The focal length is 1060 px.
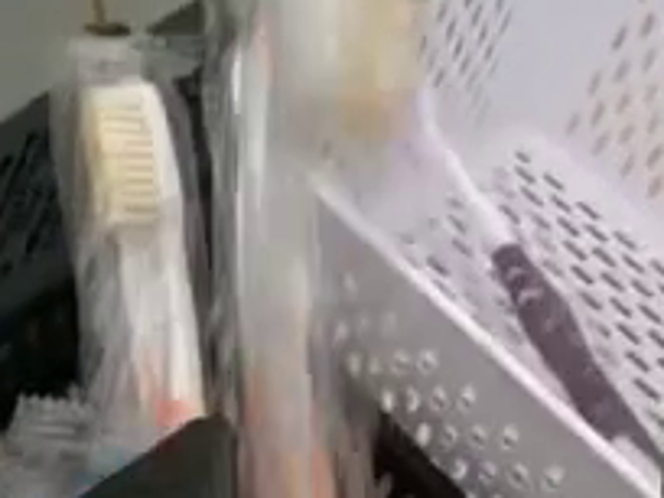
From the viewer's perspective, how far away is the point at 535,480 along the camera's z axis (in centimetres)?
19.1

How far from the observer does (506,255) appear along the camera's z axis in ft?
0.783

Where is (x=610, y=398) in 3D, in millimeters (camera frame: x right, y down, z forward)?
(63, 34, 238)

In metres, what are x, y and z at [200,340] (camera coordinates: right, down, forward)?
(-0.024, 0.017, 0.195)

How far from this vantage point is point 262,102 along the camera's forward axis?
0.199 metres

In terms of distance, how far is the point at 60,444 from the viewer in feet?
0.534

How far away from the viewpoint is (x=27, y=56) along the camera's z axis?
4.916 ft

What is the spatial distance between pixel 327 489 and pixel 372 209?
5.2cm

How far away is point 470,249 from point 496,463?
0.192 ft

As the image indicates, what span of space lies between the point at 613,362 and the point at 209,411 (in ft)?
0.455

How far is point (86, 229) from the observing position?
8.05 inches

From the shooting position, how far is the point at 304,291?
19.1 cm

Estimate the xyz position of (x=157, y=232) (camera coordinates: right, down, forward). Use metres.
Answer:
(-0.033, -0.003, 0.200)

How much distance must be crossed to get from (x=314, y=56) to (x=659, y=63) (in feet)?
0.474

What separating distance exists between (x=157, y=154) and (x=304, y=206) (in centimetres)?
3.1

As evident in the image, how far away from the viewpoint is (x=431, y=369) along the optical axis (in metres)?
0.196

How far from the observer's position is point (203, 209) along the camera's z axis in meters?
0.200

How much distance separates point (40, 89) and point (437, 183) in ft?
4.330
